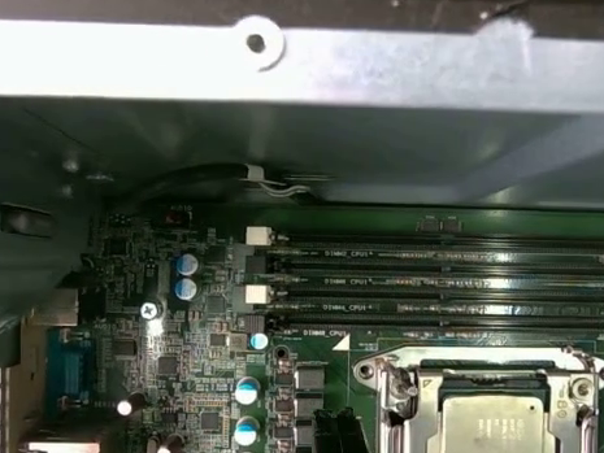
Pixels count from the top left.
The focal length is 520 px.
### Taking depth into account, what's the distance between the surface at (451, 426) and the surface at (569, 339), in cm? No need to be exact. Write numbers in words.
six centimetres

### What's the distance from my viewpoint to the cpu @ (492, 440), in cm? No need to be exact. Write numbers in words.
nineteen centimetres

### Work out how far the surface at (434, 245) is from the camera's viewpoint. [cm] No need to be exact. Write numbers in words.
twenty centimetres

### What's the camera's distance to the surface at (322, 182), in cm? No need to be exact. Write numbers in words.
eighteen centimetres

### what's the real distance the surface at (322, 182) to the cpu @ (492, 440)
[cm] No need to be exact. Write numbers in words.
twelve centimetres

